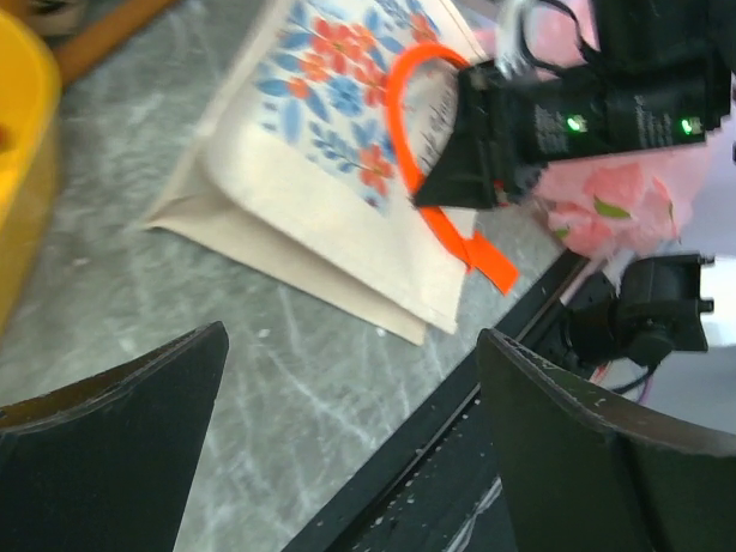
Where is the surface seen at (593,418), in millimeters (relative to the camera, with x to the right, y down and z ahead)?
(39, 24, 79)

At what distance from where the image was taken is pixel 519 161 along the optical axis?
1.044 feet

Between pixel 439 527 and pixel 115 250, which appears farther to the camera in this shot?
pixel 439 527

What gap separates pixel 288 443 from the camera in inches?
14.10

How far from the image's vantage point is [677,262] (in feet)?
1.340

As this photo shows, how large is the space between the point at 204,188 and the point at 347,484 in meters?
0.263

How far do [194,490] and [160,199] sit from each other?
0.222 meters

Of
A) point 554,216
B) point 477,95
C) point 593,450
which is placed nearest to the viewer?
point 593,450

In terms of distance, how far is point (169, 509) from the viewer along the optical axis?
111 millimetres

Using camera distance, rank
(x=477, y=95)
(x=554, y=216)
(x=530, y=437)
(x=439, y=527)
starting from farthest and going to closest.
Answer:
(x=554, y=216) → (x=439, y=527) → (x=477, y=95) → (x=530, y=437)

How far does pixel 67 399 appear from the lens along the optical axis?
0.085 m

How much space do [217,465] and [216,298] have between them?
0.125 meters

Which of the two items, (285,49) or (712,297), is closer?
(285,49)

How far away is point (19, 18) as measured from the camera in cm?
28.1

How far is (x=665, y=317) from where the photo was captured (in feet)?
1.285

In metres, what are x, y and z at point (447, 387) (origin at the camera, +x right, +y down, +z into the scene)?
(0.074, 0.104, 0.435)

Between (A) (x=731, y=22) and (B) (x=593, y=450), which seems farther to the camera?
(A) (x=731, y=22)

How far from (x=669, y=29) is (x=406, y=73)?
0.690 ft

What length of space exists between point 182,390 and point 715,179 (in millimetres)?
719

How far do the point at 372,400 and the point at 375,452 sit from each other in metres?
0.042

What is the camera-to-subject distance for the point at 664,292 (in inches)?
15.74

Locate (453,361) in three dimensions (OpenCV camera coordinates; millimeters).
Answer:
(82, 81, 447)

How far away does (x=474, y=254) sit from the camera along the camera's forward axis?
49.9cm
